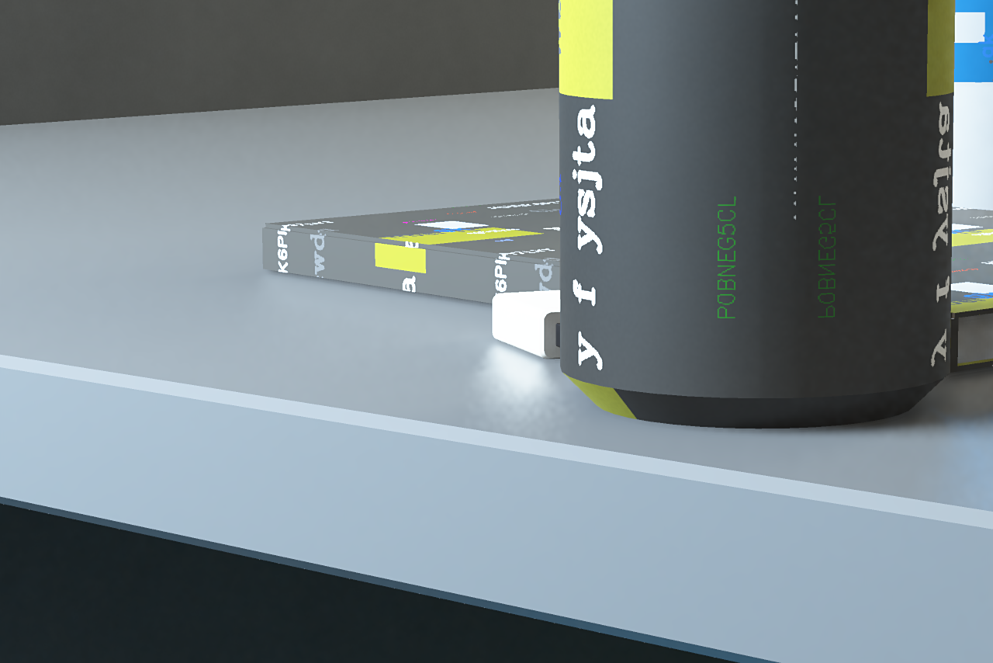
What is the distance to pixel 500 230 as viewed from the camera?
0.677 metres

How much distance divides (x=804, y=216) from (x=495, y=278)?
171 millimetres

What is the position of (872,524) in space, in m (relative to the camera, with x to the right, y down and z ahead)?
(0.054, 0.028, 0.421)

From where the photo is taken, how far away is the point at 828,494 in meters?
0.427

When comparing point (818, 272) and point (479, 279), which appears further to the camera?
point (479, 279)

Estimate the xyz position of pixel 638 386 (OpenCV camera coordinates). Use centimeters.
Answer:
(2.3, 0.9, 47.7)

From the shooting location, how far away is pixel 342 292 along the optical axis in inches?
25.85

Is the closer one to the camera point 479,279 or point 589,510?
point 589,510

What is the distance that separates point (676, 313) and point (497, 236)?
19.6cm

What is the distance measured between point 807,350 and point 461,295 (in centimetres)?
18.0

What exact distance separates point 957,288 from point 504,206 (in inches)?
7.58

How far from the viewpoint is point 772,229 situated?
0.466 metres

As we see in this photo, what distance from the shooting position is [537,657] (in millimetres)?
1485

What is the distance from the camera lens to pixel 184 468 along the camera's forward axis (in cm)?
52.7

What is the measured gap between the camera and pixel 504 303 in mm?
571

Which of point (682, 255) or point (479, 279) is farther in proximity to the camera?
point (479, 279)

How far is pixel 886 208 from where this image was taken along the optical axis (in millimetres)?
471

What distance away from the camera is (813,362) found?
0.469 meters

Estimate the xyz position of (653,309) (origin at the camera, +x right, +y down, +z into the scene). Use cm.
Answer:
(2.5, -0.4, 47.3)

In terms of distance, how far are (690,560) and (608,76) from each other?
0.270ft
